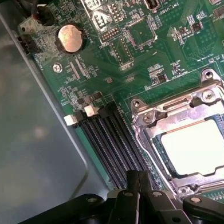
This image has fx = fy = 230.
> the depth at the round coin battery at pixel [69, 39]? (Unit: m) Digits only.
0.168
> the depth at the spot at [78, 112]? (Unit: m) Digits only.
0.174
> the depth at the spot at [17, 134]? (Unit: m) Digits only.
0.155
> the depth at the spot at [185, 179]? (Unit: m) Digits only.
0.180
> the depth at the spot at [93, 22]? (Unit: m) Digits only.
0.163
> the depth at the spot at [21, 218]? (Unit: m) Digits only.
0.135
